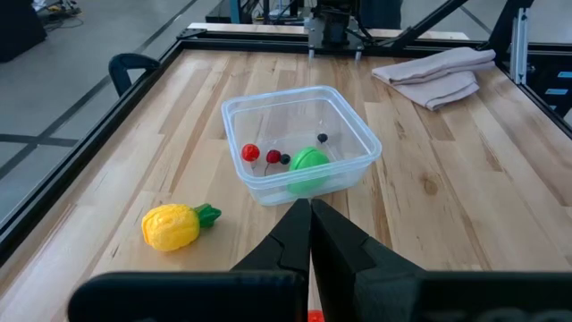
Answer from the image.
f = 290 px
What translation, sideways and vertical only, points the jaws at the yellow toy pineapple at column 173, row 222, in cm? 12.5 cm to the left / 9.9 cm down
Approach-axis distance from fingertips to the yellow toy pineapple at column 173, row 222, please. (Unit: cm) about 15.6 cm
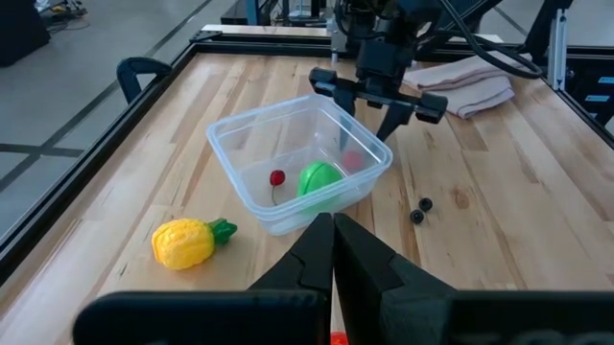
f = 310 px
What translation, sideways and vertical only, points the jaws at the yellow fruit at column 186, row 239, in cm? 12.5 cm to the left / 9.9 cm down
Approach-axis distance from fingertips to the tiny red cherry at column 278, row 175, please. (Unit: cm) about 26.8 cm
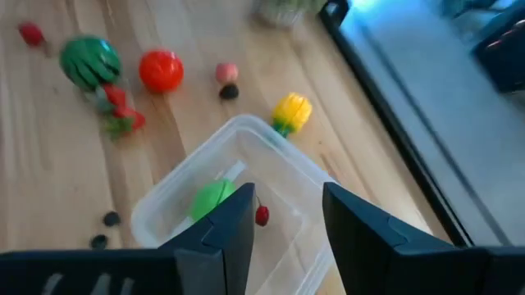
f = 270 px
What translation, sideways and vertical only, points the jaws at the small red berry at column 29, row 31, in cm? 30.4 cm to the left / 7.7 cm up
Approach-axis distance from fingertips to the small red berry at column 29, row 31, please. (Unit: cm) about 26.2 cm
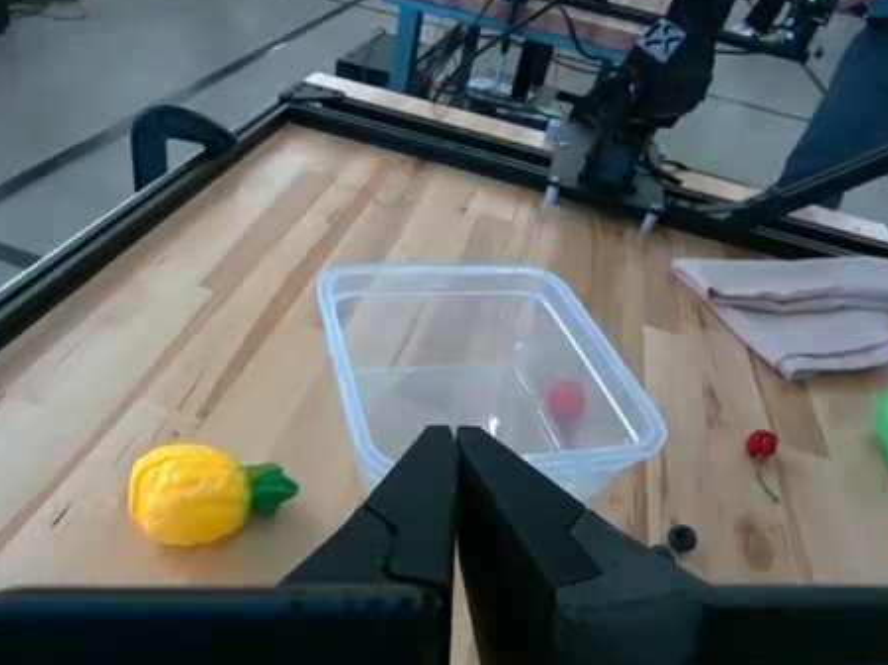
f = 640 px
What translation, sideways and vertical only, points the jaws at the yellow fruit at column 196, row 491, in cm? 10.8 cm to the left / 10.8 cm down
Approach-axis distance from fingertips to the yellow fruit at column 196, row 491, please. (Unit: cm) about 15.9 cm
